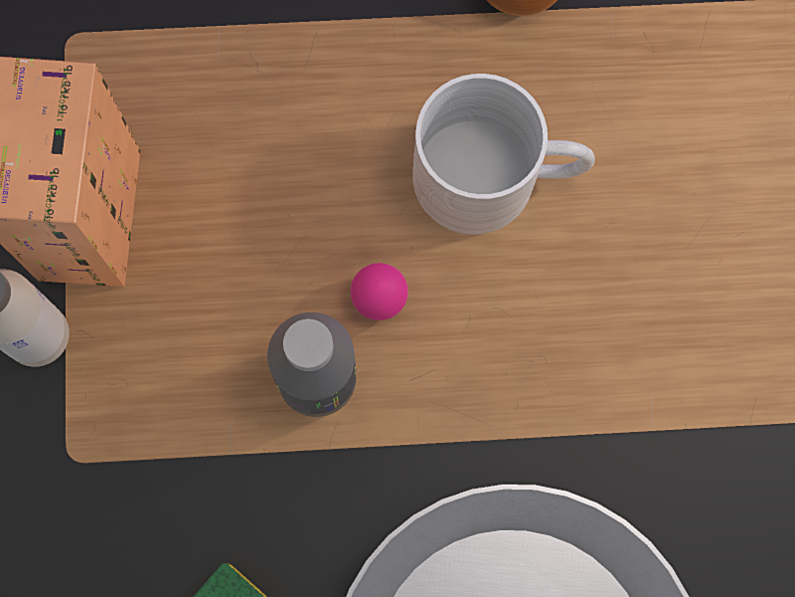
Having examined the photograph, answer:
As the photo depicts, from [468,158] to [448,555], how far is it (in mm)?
281

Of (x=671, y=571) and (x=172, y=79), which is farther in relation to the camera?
(x=172, y=79)

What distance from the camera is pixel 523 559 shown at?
913 mm

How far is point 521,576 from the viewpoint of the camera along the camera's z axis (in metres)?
0.910

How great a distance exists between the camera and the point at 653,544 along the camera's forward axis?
0.920 meters

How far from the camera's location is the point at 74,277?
3.067 ft

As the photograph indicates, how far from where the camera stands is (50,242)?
33.31 inches

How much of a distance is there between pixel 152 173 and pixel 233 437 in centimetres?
19.9

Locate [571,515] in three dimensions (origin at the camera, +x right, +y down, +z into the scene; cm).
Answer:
(11.5, 14.3, 89.4)

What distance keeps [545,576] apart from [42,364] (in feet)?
1.223

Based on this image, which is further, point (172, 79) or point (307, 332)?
point (172, 79)

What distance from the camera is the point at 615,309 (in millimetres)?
956

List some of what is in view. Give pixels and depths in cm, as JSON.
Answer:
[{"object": "bottle", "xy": [313, 363], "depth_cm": 82.0}, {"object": "box", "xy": [65, 172], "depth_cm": 80.5}]

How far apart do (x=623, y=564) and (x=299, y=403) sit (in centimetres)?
24.0

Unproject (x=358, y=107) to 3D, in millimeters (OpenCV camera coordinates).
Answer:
(-29, -138, 987)

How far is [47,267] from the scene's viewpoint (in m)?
0.911

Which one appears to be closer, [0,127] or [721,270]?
[0,127]

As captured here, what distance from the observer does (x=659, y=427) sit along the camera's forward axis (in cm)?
93.7
